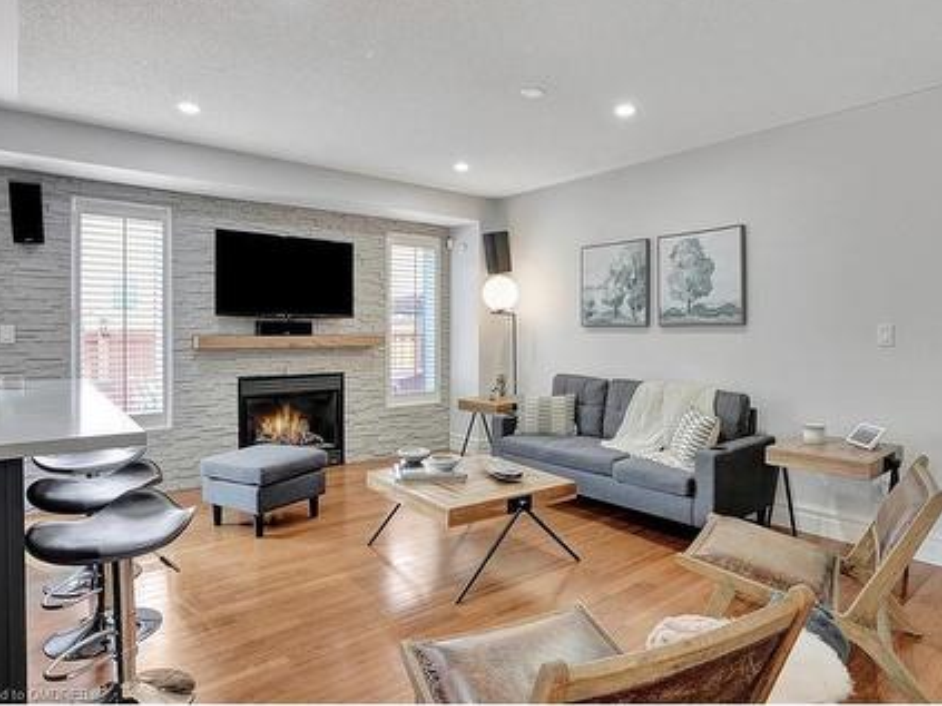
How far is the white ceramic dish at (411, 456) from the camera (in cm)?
337.1
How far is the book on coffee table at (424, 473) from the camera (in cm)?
319.7
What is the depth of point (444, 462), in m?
3.307
